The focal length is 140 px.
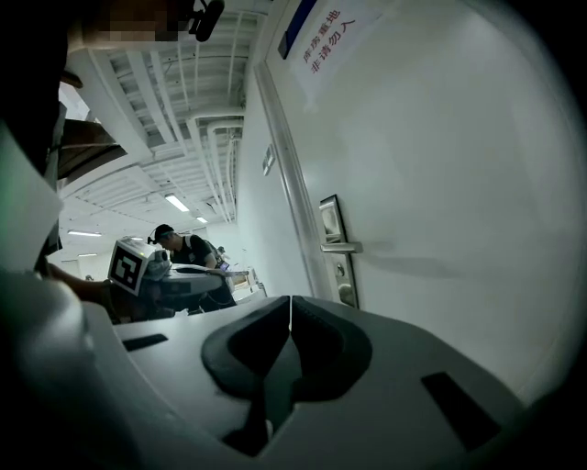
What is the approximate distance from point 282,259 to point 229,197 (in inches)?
110.21

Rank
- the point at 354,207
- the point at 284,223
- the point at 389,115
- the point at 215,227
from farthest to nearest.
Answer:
the point at 215,227
the point at 284,223
the point at 354,207
the point at 389,115

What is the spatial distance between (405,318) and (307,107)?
1.971 ft

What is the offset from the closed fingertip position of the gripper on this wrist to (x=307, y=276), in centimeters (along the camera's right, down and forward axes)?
(6.0, 13.6, 43.7)

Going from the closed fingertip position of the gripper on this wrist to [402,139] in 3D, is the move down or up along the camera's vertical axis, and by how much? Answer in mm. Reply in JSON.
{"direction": "up", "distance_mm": 198}

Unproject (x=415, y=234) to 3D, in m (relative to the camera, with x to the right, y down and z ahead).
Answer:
(0.203, 0.008, 0.191)

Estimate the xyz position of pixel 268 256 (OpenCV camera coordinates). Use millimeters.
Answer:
(-245, 248, 1268)

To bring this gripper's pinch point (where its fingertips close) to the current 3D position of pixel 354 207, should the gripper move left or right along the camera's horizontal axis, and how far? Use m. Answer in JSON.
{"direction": "right", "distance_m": 0.145}

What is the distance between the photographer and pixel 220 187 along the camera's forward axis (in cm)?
234.3

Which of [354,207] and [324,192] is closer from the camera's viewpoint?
[354,207]

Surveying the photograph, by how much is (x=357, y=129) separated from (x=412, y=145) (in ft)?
0.395

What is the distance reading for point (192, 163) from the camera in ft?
5.405

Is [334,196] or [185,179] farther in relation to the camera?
[185,179]

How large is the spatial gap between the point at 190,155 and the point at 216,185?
0.959m

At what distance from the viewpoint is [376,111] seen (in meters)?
0.183

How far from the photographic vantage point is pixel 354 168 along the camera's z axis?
0.273 meters

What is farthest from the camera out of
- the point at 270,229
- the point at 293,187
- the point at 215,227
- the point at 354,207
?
the point at 215,227

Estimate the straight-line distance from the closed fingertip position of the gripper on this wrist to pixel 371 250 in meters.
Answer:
0.252

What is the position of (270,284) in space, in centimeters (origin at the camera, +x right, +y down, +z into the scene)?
(-29.5, 65.5, 160.0)

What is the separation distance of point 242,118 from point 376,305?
1684mm

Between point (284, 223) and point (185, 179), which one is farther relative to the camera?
point (185, 179)

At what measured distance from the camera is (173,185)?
1.918 meters

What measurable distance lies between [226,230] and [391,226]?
516.1cm

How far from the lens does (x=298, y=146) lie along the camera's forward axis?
0.438 metres

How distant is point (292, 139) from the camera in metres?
0.460

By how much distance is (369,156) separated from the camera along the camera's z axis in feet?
0.763

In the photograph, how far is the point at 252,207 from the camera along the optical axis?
1.407 m
